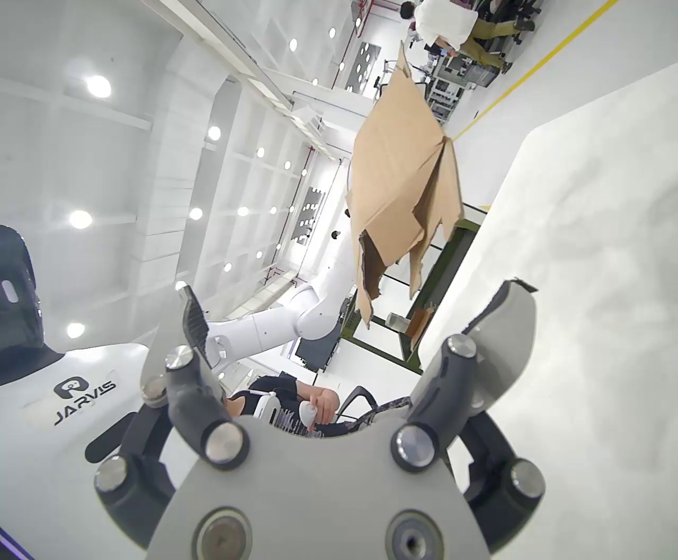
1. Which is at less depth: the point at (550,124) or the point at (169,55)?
the point at (550,124)
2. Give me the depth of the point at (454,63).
9.4 ft
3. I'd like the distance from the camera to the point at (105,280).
11.8 ft
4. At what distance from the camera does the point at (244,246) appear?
20.0 ft
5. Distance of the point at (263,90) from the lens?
15.0 ft
